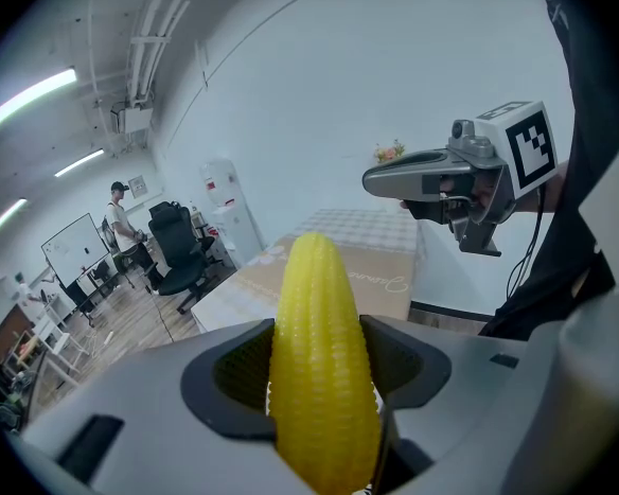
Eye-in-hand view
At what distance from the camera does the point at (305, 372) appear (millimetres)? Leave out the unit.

75

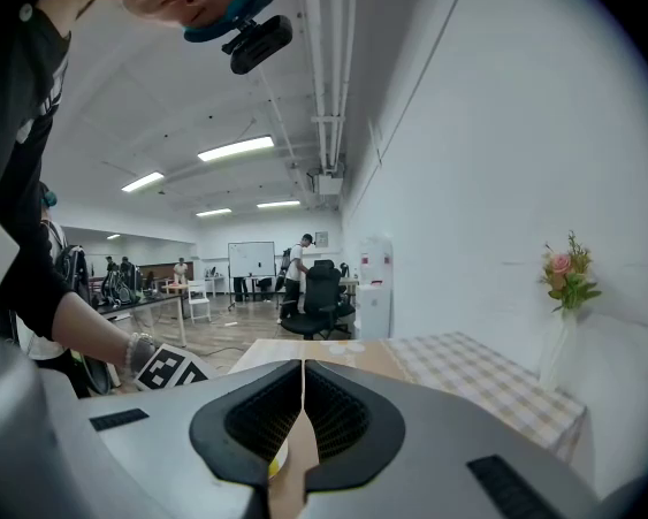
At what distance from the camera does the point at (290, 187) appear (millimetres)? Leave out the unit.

4419

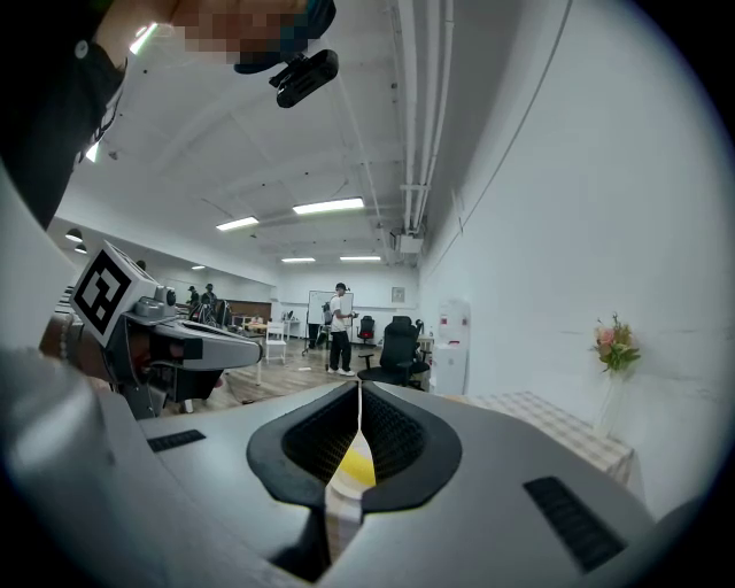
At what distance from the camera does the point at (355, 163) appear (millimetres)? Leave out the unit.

2439

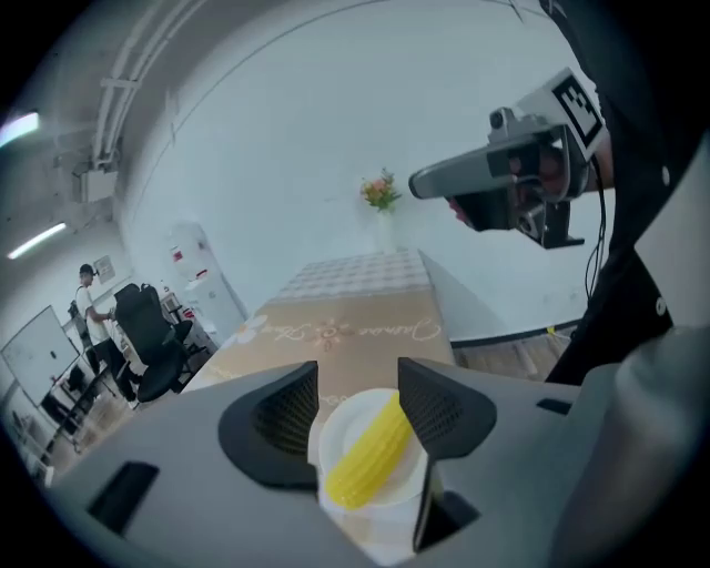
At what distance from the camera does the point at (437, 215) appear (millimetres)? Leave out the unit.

676

